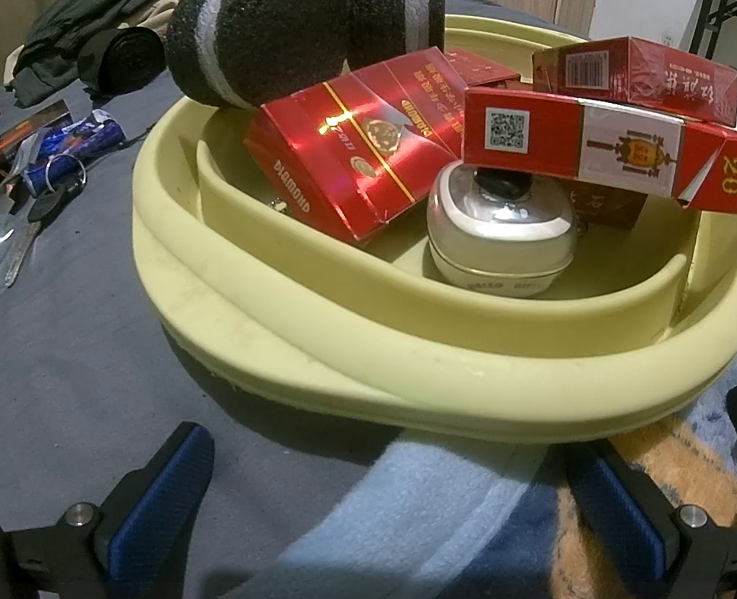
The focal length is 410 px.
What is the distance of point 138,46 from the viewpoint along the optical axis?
0.247 metres

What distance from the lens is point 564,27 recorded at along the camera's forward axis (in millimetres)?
1260

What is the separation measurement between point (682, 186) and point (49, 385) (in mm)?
200

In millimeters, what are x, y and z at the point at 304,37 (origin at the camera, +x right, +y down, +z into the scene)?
(-24, -96, 129)

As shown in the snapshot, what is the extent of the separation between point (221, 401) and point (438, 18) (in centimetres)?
16.9

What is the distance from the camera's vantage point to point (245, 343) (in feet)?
0.256

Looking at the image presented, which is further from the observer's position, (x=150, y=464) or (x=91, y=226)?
(x=91, y=226)

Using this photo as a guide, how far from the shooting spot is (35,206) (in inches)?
6.39

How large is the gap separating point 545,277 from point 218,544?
110 millimetres

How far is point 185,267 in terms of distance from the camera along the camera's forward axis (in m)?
0.092

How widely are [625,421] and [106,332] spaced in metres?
0.151

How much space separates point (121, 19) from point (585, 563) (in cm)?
52.9

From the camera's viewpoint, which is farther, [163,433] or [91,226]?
[91,226]

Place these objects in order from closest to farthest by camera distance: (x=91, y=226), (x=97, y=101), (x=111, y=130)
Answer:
(x=91, y=226)
(x=111, y=130)
(x=97, y=101)

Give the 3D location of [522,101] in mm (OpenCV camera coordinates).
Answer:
(36, -46, 84)

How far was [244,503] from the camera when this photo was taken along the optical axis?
9.3 cm

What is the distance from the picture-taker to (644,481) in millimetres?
69

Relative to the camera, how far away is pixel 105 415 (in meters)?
0.106

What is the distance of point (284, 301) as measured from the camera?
0.259 ft

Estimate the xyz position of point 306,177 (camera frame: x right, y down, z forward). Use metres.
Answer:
(-0.019, -0.037, 0.123)

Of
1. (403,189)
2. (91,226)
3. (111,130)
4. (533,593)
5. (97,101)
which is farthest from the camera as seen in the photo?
(97,101)

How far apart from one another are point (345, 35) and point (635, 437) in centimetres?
17.6
